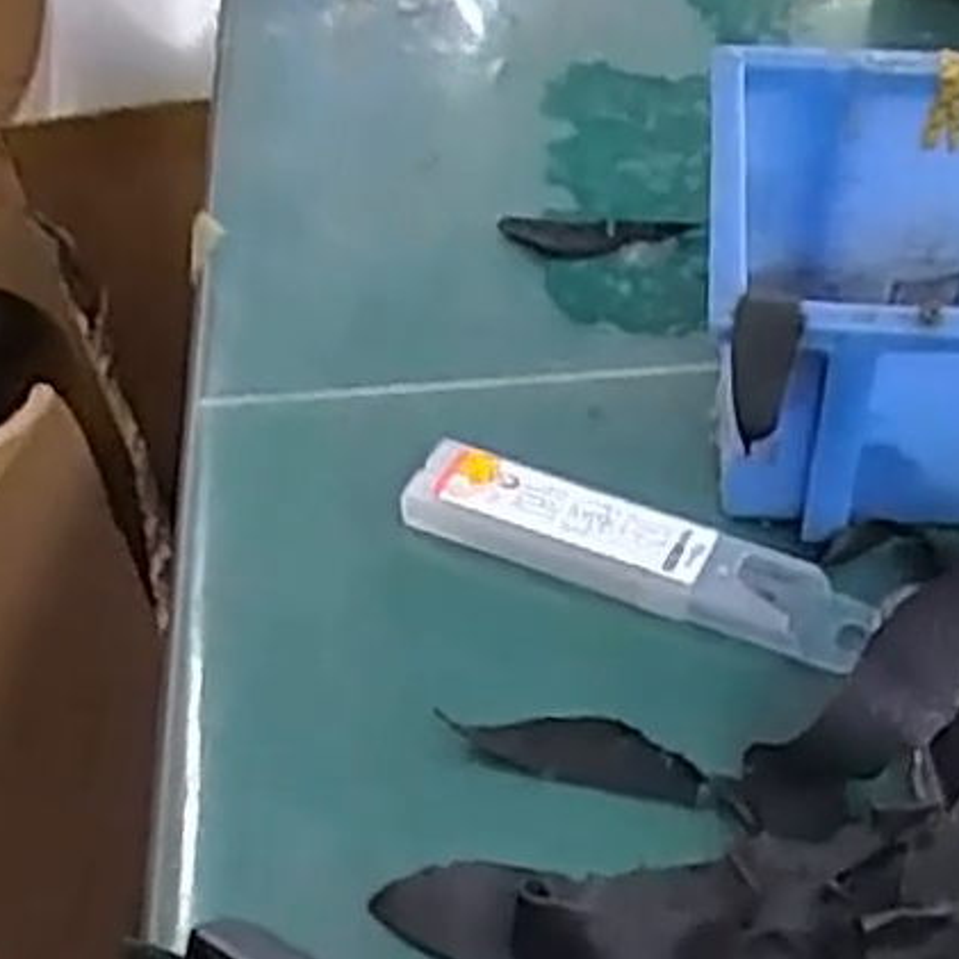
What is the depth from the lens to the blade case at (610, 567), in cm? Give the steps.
Opposite edges: (408, 478), (869, 634)
Real size parallel to the image plane ≈ 12.5 cm
Size in the image = √((869 − 408)² + (634 − 478)²) = 487 px
Focal length ≈ 1540 px
Distance = focal length × real size ÷ size in the image = 1540 × 12.5 ÷ 487 = 39.5 cm
